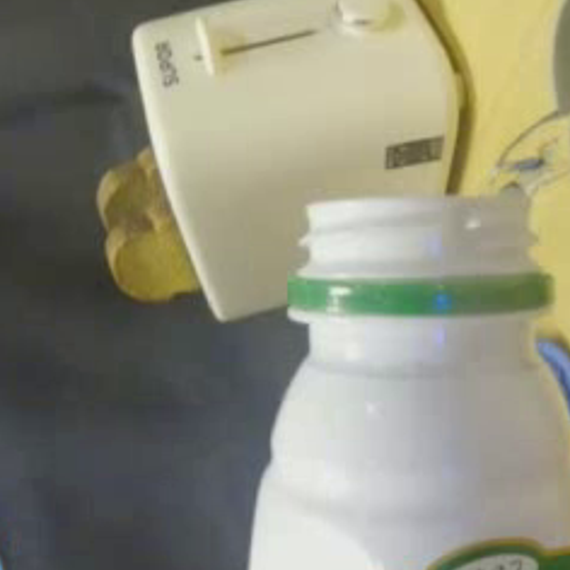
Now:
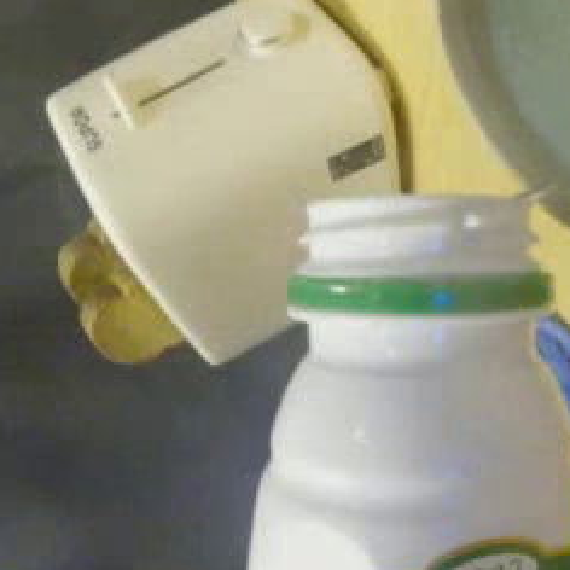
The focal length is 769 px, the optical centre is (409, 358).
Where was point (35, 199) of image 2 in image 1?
[86, 122]
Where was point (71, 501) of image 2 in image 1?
[41, 422]
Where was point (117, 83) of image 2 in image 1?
[207, 28]
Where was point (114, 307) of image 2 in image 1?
[142, 240]
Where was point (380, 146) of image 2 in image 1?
[439, 145]
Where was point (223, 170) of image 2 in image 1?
[285, 133]
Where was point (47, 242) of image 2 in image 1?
[90, 165]
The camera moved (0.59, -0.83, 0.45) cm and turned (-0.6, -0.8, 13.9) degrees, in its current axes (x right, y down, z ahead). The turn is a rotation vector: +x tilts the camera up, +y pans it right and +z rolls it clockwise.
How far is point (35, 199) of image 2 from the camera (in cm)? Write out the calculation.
Same point in image 1: (86, 122)
Lens distortion: too large to triangulate
Depth by eye ≈ 64.1 cm
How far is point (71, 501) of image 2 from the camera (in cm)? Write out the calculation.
Same point in image 1: (41, 422)
Lens distortion: too large to triangulate
Depth by eye ≈ 55.2 cm
